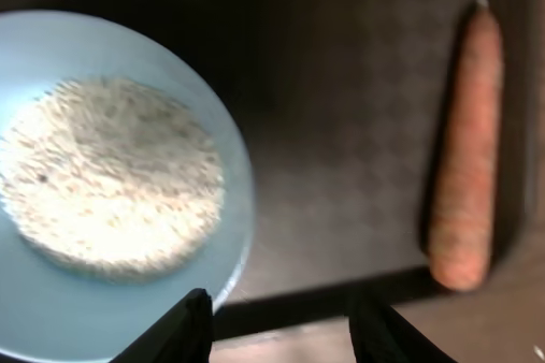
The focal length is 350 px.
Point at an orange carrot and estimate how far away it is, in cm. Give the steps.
Pixel: (460, 235)
Opposite edges: (456, 289), (476, 10)
Apparent size = √((476 − 456)² + (289 − 10)²) = 280 px
Actual size ≈ 12.9 cm
Distance = focal length × actual size ÷ apparent size = 350 × 12.9 ÷ 280 = 16.1 cm
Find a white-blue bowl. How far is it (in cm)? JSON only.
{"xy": [56, 318], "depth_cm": 13.6}
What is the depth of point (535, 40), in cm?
15.7
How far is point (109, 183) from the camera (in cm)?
14.4
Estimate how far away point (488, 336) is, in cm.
20.5
